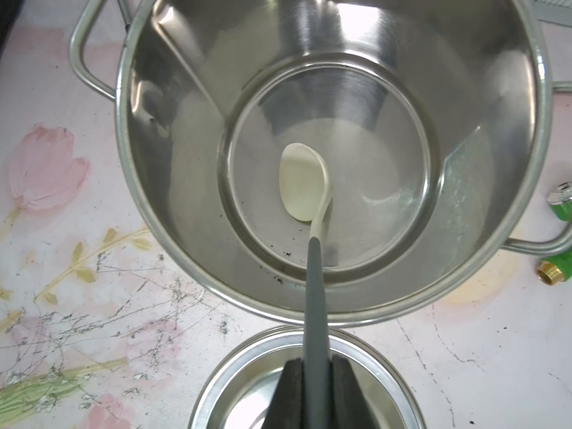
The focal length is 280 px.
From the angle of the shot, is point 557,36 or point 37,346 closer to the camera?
point 557,36

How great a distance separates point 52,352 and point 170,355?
0.477ft

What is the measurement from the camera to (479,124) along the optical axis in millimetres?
214

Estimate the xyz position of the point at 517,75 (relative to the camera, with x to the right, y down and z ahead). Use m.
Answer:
(0.148, -0.083, 0.165)

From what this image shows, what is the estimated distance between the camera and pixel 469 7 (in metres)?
0.187

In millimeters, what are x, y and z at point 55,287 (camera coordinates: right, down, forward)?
(-280, 83, 375)

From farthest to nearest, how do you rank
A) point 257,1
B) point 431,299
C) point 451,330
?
point 451,330 > point 257,1 > point 431,299

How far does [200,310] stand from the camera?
0.342 metres

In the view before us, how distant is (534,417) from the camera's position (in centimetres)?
27.1

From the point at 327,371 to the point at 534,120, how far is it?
0.178 metres

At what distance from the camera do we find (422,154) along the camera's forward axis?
312 mm

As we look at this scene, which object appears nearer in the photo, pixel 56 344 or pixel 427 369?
pixel 427 369

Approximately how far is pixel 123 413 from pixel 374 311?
343 mm

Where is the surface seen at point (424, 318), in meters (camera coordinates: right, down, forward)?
(0.157, 0.108, 0.299)

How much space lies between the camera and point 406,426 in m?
0.287

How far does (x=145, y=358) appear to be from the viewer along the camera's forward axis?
0.347m

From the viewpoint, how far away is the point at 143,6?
191 millimetres

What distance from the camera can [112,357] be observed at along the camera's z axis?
0.354m

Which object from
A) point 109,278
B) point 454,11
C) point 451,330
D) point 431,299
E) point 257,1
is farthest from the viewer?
point 109,278

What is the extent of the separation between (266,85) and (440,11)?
0.198m

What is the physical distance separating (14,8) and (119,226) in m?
0.323

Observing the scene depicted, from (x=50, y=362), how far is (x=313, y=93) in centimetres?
43.7

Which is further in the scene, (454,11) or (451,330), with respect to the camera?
(451,330)
